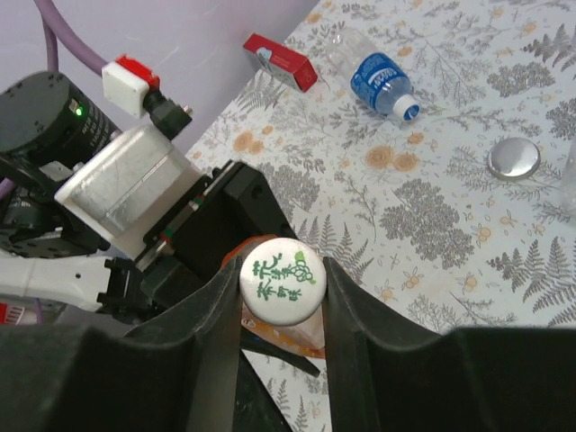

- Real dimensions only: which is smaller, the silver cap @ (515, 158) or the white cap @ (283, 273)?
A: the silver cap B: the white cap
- B: the white cap
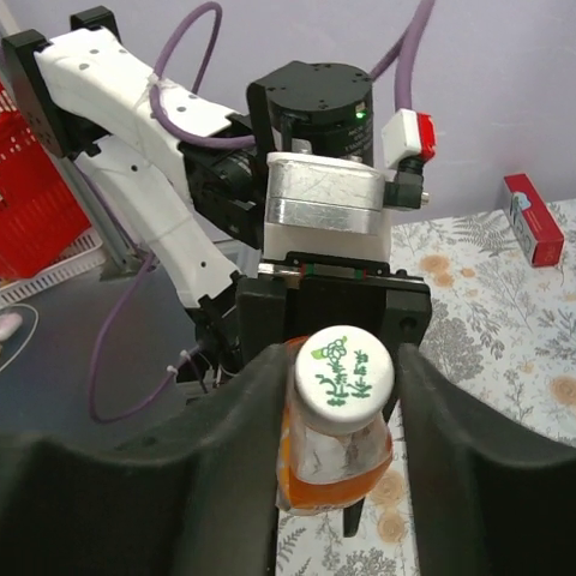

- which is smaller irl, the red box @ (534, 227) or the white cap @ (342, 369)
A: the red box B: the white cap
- B: the white cap
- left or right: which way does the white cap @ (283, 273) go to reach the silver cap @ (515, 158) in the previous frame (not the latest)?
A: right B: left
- A: right
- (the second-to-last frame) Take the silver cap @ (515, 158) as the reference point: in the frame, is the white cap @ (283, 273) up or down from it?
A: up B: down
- B: down
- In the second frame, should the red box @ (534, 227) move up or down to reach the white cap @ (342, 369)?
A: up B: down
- B: down
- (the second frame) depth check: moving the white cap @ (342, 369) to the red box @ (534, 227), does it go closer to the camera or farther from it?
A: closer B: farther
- B: farther
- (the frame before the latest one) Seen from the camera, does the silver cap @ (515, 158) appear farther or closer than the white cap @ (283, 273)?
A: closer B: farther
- B: farther
